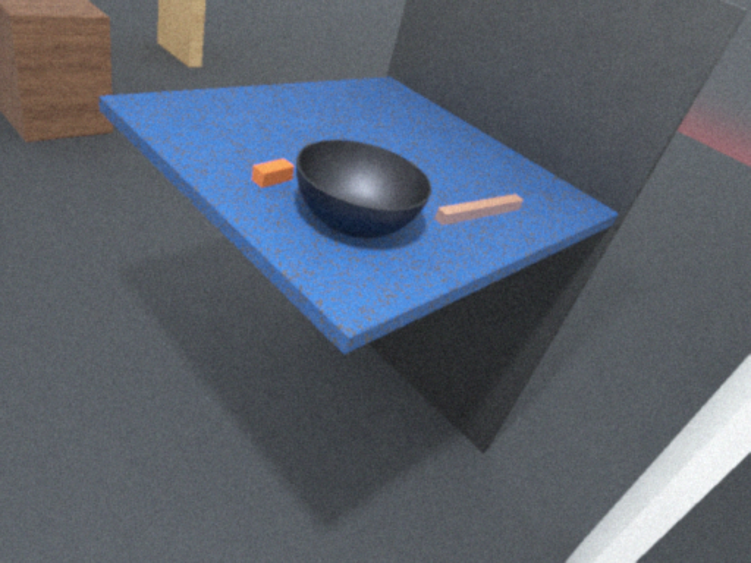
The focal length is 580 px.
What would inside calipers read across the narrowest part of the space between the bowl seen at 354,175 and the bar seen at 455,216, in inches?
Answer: About 2.4 in
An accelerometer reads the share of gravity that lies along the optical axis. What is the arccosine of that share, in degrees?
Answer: About 54 deg
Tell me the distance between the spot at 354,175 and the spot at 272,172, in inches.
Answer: About 5.0 in
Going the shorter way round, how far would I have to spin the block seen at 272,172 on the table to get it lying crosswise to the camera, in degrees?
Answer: About 48 deg
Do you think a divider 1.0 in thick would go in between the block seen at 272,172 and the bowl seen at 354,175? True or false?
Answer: True
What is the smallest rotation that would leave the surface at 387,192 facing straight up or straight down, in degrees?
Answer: About 52 deg
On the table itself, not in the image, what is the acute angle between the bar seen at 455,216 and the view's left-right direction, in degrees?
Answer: About 36 deg
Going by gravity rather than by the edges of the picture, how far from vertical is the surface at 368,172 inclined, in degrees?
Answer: About 28 deg
